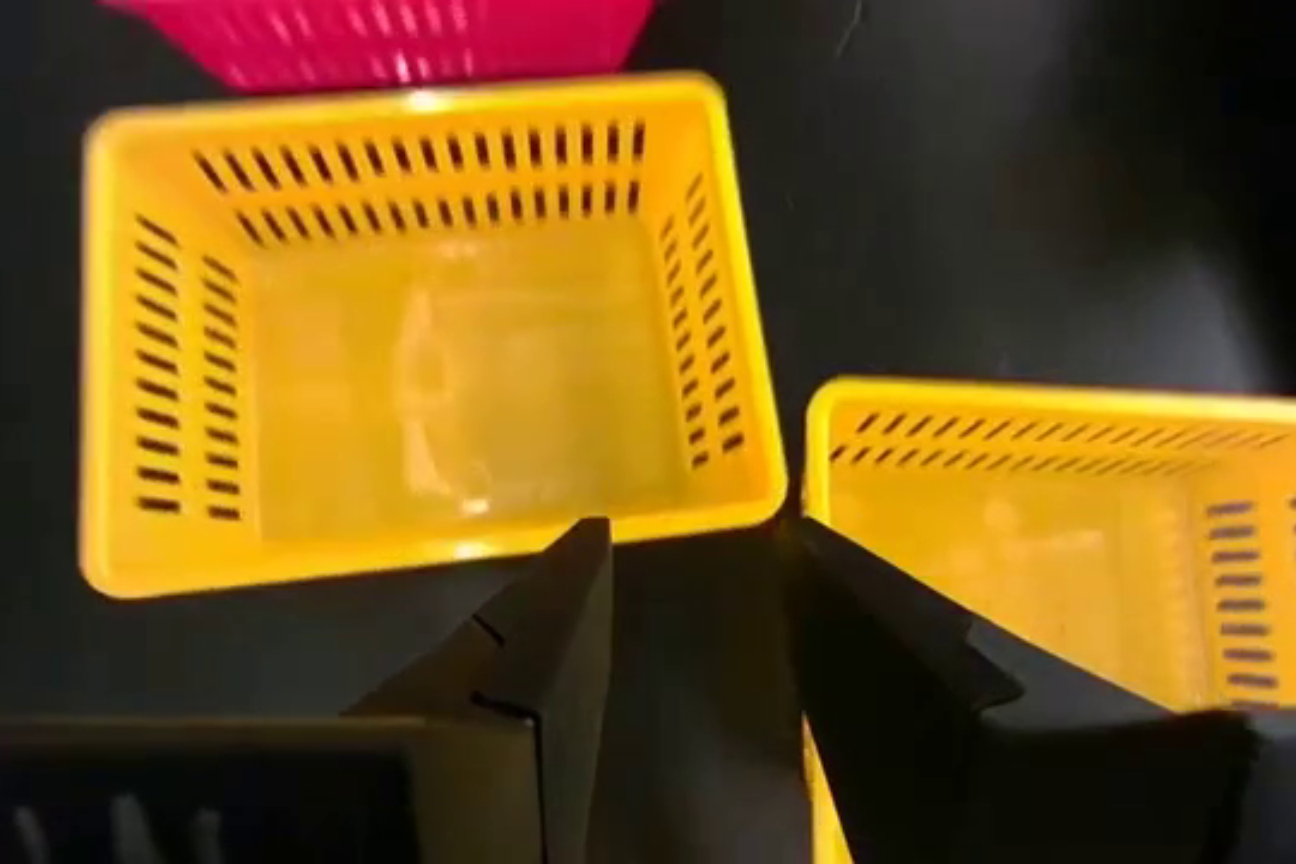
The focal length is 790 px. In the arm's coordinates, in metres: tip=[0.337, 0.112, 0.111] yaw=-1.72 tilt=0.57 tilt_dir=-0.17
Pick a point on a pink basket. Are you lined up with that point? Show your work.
Pink basket: at (380, 37)
Going straight down, the gripper lands at: (677, 585)
Error right in the image ≈ -0.085 m
Error up in the image ≈ 0.151 m
Image right, in the arm's axes = (cos(yaw), sin(yaw)) = (cos(-1.72), sin(-1.72)) = (-0.149, -0.989)
Image up, in the arm's axes = (-sin(yaw), cos(yaw)) = (0.989, -0.149)
Move = error right * image right + error up * image up = -0.085 * (-0.149, -0.989) + 0.151 * (0.989, -0.149) = (0.162, 0.062) m
Target = tip + move = (0.337, 0.112) + (0.162, 0.062) = (0.499, 0.174) m
Distance to move = sqrt(0.162^2 + 0.062^2) = 0.173 m
Lined up (within 0.02 m)? 0.173 >= 0.02, so no
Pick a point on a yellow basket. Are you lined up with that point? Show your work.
Yellow basket: at (418, 325)
Going straight down, the gripper lands at: (677, 585)
Error right in the image ≈ -0.078 m
Error up in the image ≈ 0.076 m
Image right, in the arm's axes = (cos(yaw), sin(yaw)) = (cos(-1.72), sin(-1.72)) = (-0.149, -0.989)
Image up, in the arm's axes = (-sin(yaw), cos(yaw)) = (0.989, -0.149)
Move = error right * image right + error up * image up = -0.078 * (-0.149, -0.989) + 0.076 * (0.989, -0.149) = (0.087, 0.066) m
Target = tip + move = (0.337, 0.112) + (0.087, 0.066) = (0.424, 0.178) m
Distance to move = sqrt(0.087^2 + 0.066^2) = 0.109 m
Lined up (within 0.02 m)? 0.109 >= 0.02, so no
